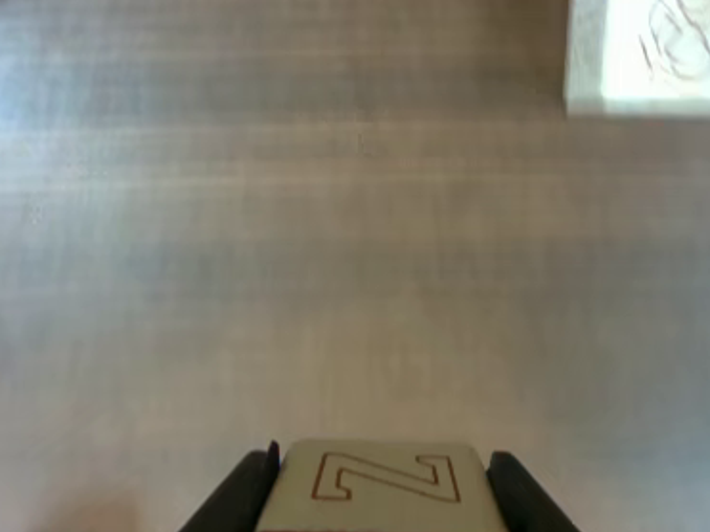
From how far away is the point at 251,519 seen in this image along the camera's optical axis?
0.07 m

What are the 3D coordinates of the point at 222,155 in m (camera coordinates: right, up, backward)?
(-0.035, 0.029, -0.166)

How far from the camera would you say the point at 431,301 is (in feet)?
0.56

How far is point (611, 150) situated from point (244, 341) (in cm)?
11.2

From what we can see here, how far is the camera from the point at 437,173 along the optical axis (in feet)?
0.53

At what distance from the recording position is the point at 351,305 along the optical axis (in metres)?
0.17

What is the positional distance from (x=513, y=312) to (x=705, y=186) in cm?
6.0

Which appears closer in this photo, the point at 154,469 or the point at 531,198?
the point at 531,198

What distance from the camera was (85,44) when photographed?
6.36 inches

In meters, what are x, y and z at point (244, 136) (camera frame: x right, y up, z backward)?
(-0.029, 0.034, -0.164)

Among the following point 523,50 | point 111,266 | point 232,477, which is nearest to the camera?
point 232,477

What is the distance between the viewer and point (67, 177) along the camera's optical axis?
0.557 feet

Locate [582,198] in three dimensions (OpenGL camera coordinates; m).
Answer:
(0.061, 0.018, -0.162)

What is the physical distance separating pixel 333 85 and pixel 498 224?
5.7 centimetres

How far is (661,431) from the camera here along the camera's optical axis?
0.574 feet

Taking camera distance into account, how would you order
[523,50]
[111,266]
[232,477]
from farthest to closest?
1. [111,266]
2. [523,50]
3. [232,477]

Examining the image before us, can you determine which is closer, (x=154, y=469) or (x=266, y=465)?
(x=266, y=465)

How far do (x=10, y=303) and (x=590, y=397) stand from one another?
0.546 ft

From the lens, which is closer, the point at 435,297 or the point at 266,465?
the point at 266,465

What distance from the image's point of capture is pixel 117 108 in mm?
165

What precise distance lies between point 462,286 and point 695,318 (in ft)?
0.21

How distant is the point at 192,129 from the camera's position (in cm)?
16.5

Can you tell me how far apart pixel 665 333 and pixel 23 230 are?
0.589ft
